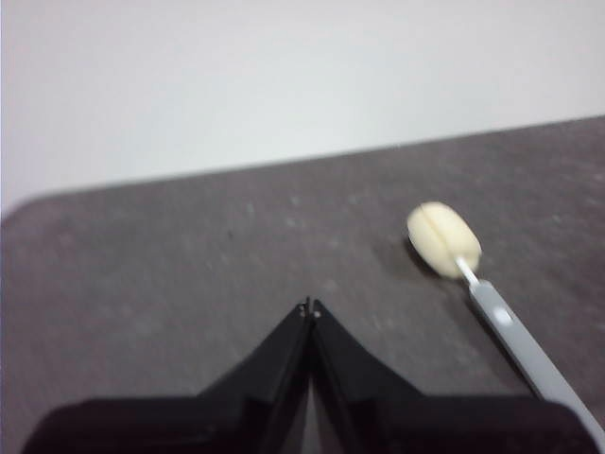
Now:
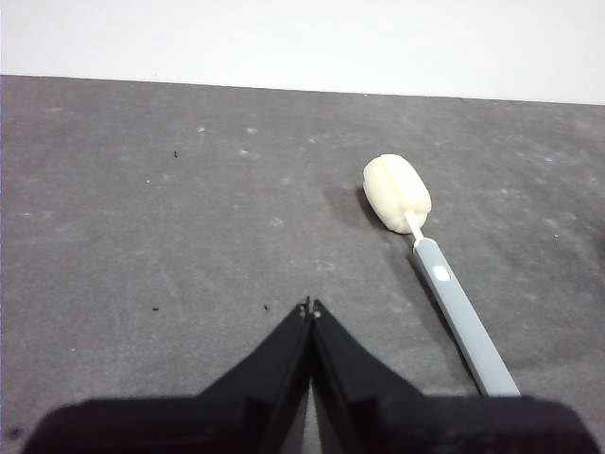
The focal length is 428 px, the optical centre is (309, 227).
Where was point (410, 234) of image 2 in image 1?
[464, 279]
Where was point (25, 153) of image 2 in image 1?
[102, 257]
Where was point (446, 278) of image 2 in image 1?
[509, 321]
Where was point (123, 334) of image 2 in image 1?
hidden
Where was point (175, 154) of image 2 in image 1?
[230, 236]
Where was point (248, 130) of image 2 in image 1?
[293, 201]
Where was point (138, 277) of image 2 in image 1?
[211, 359]
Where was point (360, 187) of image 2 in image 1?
[407, 239]
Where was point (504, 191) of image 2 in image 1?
[556, 219]
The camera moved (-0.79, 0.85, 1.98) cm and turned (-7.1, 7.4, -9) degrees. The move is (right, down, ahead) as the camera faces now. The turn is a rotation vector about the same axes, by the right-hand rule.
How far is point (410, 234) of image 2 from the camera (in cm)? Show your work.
Same point in image 1: (464, 279)
Lens distortion: small
Without the rotation = (464, 279) rotated by (7.1, -7.4, 9) degrees = (397, 243)
Shift in x = 397 - 410 = -13 px
Pixels from centre = 397 - 309 = 88 px
Depth = (focal length × move right - pixels from centre × move ahead) / shift = (428 × (-0.79) - 88 × 1.98) / (-13) = (-338.12 - 174.24) / (-13) = -512.36 / (-13) = 39.4 cm
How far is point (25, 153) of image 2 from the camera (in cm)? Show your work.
Same point in image 1: (102, 257)
Lens distortion: small
Without the rotation = (102, 257) rotated by (7.1, -7.4, 9) degrees = (30, 164)
Shift in y = 164 - 153 = 11 px
Pixels from centre = 164 - 227 = -63 px
Depth = (focal length × move down - pixels from centre × move ahead) / shift = (428 × 0.85 - (-63) × 1.98) / 11 = (363.8 - (-124.74)) / 11 = 488.54 / 11 = 44.4 cm
